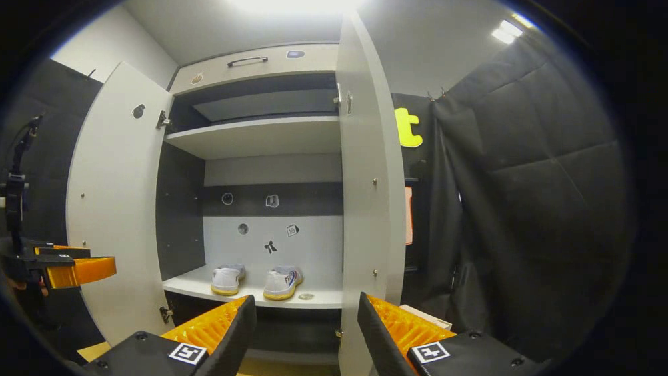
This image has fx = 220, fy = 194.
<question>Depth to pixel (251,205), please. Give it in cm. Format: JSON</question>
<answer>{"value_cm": 65.7}</answer>
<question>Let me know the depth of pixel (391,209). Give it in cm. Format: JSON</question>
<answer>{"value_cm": 15.5}</answer>
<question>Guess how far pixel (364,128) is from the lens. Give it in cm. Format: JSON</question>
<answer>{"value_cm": 23.5}</answer>
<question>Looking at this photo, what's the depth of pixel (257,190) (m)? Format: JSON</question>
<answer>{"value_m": 0.666}</answer>
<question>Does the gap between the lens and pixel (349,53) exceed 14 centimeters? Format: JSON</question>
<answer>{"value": true}</answer>
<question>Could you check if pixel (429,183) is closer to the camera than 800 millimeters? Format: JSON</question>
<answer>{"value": false}</answer>
